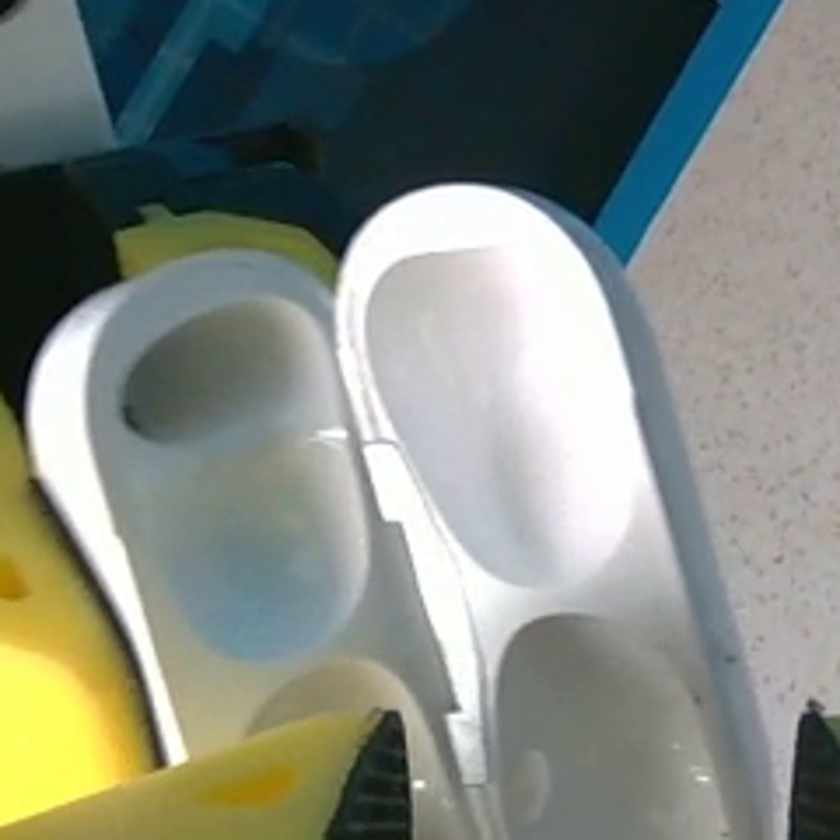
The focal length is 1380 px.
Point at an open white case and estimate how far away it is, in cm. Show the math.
Pixel: (540, 470)
Opposite edges: (148, 702), (708, 546)
Apparent size = √((708 - 148)² + (702 - 546)²) = 581 px
True size ≈ 4.0 cm
Depth = focal length × true size / apparent size = 1380 × 4.0 / 581 = 9.5 cm
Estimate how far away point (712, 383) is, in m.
0.596
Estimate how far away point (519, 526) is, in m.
0.099
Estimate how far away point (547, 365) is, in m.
0.097
